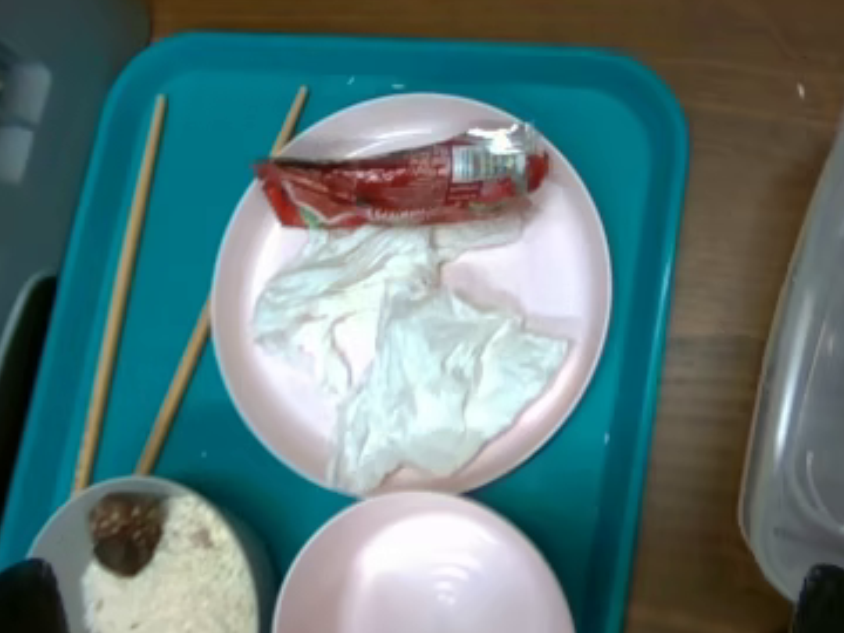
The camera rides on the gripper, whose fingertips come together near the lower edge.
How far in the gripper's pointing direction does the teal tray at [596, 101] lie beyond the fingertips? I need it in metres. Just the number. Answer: 0.289
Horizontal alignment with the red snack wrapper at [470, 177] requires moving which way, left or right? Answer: right
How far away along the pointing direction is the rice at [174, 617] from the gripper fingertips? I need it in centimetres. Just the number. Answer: 19.0
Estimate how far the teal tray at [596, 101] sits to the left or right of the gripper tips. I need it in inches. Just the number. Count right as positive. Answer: +3.0
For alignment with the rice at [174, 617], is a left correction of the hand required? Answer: yes
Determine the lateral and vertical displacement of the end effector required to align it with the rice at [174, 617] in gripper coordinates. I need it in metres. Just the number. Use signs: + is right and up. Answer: [-0.117, -0.198]
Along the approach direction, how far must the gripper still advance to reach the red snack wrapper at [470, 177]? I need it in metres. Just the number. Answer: 0.250
